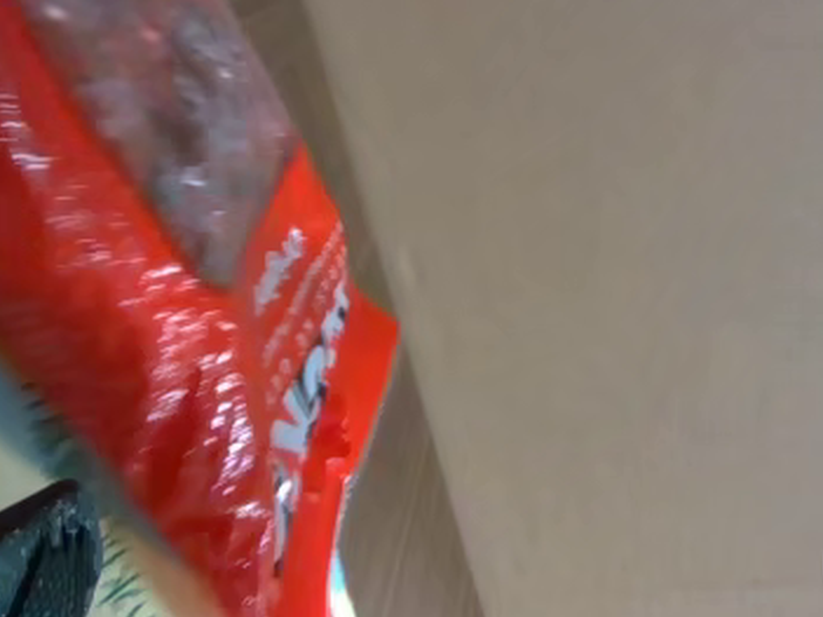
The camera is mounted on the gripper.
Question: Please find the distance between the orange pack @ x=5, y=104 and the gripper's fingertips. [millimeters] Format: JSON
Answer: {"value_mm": 92}

